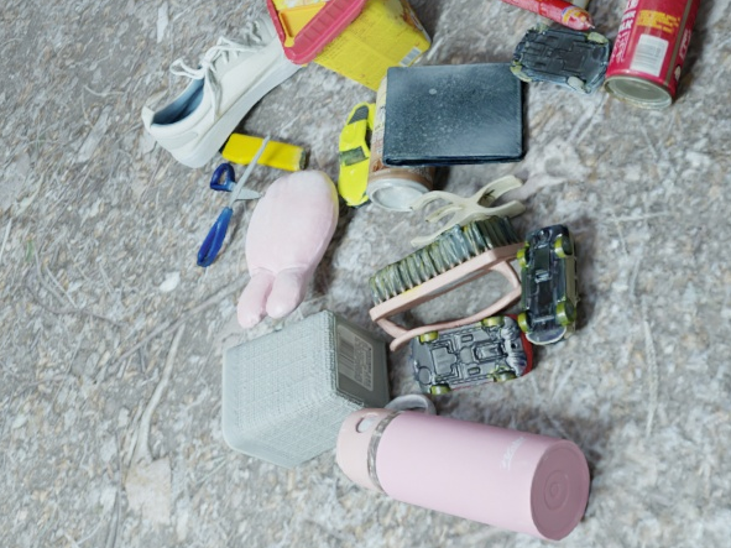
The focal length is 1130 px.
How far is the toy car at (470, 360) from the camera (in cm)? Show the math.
Opposite edges: (411, 373), (531, 343)
Actual size across the line of sight ≈ 9.4 cm
Size in pixels = sqrt((531 - 411)^2 + (373 - 343)^2) = 124 px
Distance from the camera = focal length * actual size / size in pixels = 1130 * 9.4 / 124 = 85.7 cm
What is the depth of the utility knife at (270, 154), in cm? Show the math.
Opposite edges: (223, 146), (304, 161)
Actual size across the line of sight ≈ 8.7 cm
Size in pixels = sqrt((304 - 223)^2 + (161 - 146)^2) = 82 px
Distance from the camera = focal length * actual size / size in pixels = 1130 * 8.7 / 82 = 119.9 cm
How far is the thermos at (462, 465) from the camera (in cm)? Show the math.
Opposite edges: (336, 441), (588, 498)
Actual size across the line of sight ≈ 18.6 cm
Size in pixels = sqrt((588 - 336)^2 + (498 - 441)^2) = 258 px
Distance from the camera = focal length * actual size / size in pixels = 1130 * 18.6 / 258 = 81.5 cm
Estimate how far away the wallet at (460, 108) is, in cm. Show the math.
Opposite edges: (376, 114), (525, 114)
Actual size across the line of sight ≈ 12.7 cm
Size in pixels = 525 - 376 = 149 px
Distance from the camera = focal length * actual size / size in pixels = 1130 * 12.7 / 149 = 96.3 cm
